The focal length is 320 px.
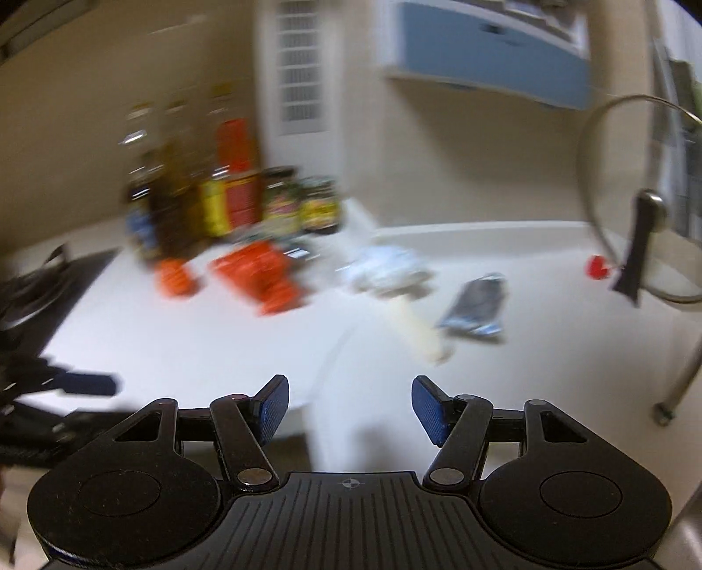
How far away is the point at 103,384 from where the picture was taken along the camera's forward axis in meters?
0.19

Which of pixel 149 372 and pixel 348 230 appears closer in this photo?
pixel 149 372

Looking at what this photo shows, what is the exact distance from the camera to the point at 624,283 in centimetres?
36.6

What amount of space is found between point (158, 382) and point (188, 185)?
0.36 m

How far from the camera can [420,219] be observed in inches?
16.87

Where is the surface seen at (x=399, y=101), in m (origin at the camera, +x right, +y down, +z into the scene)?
(0.066, -0.241, 0.342)

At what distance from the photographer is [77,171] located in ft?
1.80

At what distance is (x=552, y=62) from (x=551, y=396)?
39.3cm

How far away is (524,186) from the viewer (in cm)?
43.3

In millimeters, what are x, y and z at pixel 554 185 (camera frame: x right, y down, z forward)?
(345, -193, 441)

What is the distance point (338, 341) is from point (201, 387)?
0.14 m

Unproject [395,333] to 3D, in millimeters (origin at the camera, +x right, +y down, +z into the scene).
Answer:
(50, 32, 330)

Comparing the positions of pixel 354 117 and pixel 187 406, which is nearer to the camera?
pixel 187 406

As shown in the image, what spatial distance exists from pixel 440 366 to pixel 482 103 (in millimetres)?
344

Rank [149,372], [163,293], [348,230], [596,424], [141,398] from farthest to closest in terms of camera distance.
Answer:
[348,230] > [163,293] > [149,372] > [141,398] > [596,424]

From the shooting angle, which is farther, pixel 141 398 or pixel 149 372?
pixel 149 372

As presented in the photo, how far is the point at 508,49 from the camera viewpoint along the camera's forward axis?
25.6cm

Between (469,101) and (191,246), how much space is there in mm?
489

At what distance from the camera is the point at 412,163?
0.39 metres

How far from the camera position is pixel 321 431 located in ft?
0.76

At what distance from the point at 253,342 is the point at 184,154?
0.37 meters

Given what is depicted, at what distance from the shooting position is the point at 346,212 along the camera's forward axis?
0.54 m

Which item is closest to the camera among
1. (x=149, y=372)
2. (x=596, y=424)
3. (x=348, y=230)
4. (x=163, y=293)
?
(x=596, y=424)
